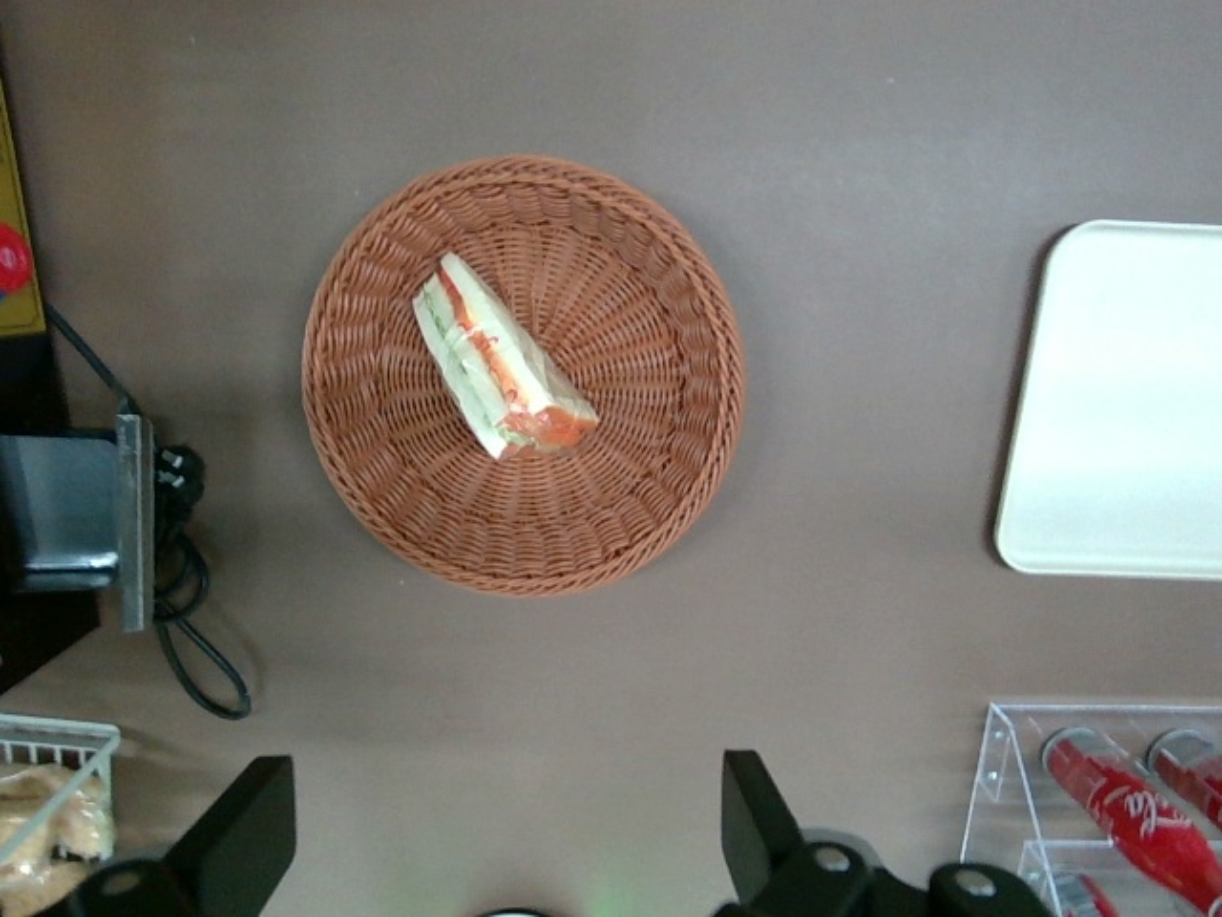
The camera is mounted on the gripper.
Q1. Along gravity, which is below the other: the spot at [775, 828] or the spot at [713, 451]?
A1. the spot at [713, 451]

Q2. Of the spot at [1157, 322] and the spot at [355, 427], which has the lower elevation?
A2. the spot at [1157, 322]

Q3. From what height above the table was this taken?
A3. 21.3 inches

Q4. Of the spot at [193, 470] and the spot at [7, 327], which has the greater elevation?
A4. the spot at [7, 327]

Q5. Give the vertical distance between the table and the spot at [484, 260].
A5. 0.6 inches

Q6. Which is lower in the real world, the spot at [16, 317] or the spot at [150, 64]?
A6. the spot at [150, 64]

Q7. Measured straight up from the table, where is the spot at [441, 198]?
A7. 2.0 inches

